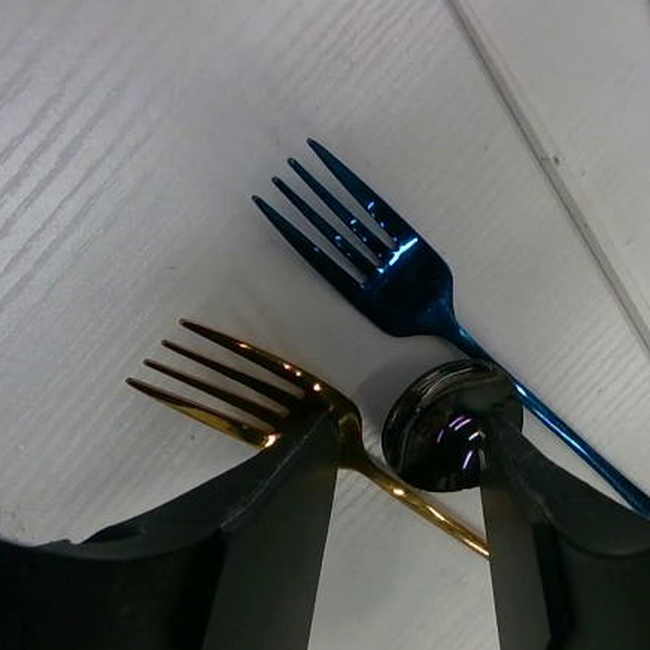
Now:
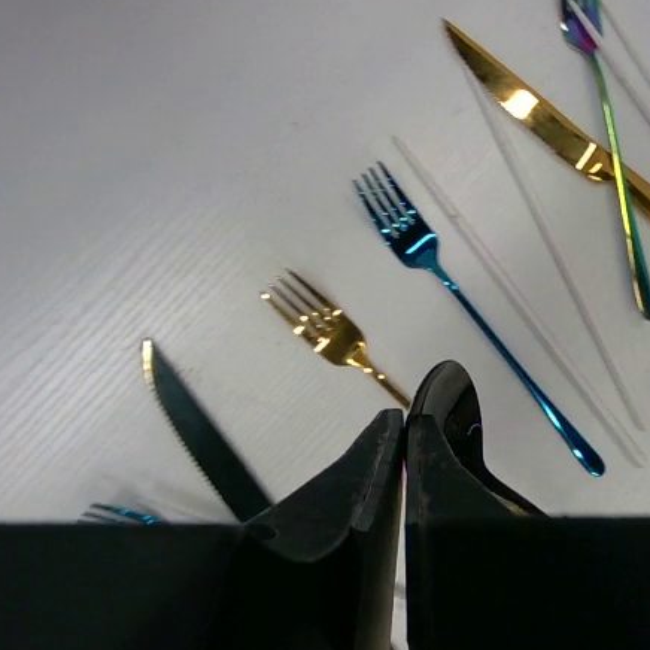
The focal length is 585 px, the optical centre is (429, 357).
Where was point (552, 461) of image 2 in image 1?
out of view
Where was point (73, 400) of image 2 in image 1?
out of view
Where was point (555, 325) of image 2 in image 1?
out of view
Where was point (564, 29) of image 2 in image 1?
out of view
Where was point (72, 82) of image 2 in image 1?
out of view
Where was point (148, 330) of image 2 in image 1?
out of view
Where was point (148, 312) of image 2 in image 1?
out of view
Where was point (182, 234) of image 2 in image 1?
out of view
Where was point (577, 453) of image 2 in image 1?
out of view
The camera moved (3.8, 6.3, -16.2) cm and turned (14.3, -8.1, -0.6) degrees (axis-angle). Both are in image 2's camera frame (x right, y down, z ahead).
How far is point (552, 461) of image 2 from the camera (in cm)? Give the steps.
Match in image 1: out of view, so can't triangulate
Depth by eye ≈ 33.3 cm
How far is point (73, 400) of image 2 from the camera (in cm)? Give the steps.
Match in image 1: out of view, so can't triangulate
Depth by eye ≈ 27.9 cm
